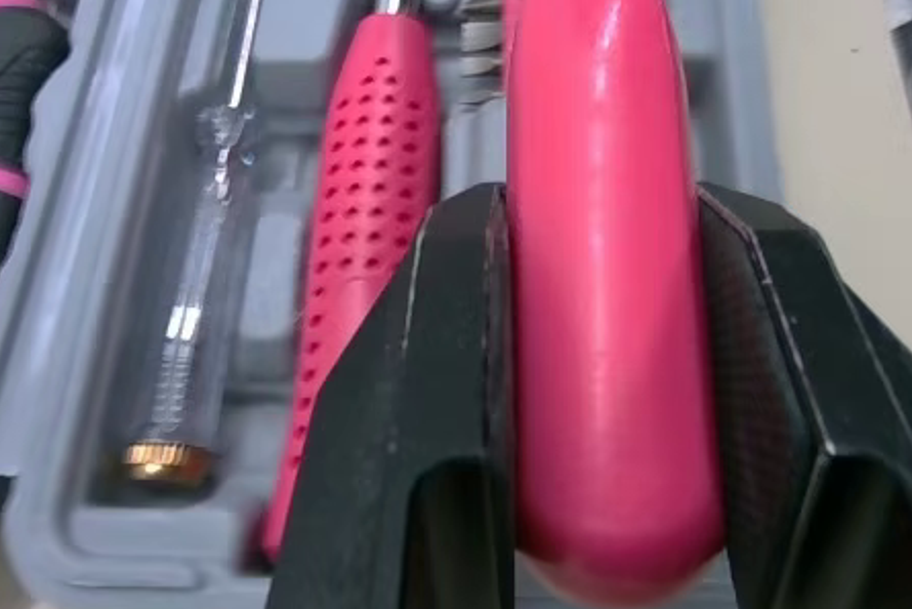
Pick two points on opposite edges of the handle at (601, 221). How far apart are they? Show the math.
Actual size ≈ 2.0 cm
Edge pixels: (511, 223), (698, 219)
Size in pixels = √((698 - 511)² + (223 - 219)²) = 187 px
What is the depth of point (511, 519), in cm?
6.2
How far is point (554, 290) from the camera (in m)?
0.080
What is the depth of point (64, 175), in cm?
14.1
